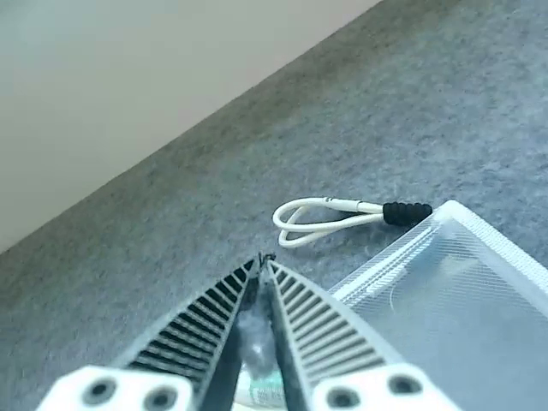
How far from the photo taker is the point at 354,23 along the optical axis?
0.52m

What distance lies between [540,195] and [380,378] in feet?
0.79

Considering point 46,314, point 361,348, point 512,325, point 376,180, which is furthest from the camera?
point 46,314

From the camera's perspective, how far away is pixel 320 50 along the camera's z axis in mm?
511

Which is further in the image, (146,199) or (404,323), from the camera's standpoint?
(146,199)

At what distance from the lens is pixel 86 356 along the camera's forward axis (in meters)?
0.34

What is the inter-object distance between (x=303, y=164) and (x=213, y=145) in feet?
0.47

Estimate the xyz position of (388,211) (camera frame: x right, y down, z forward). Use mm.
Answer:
(85, 6, 290)

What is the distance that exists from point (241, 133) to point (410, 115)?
7.75 inches

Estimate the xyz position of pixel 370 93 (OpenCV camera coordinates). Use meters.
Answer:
(0.101, -0.116, 0.407)

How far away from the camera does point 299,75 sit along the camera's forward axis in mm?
492

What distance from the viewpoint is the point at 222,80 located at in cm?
49.0

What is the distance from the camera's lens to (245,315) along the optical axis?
111mm

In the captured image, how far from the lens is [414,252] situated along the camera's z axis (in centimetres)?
26.8

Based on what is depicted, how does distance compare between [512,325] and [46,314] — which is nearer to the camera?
[512,325]

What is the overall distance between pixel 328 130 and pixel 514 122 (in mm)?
163

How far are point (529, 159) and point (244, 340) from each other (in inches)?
10.41

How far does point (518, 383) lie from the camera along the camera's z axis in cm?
19.9

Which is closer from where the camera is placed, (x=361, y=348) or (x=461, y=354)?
(x=361, y=348)

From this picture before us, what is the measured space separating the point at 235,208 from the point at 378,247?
0.504ft

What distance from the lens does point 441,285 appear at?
24.8 cm

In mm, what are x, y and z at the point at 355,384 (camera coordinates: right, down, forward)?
(16, 36, 76)

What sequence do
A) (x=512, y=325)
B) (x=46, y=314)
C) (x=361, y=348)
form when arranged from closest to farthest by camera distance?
(x=361, y=348) → (x=512, y=325) → (x=46, y=314)
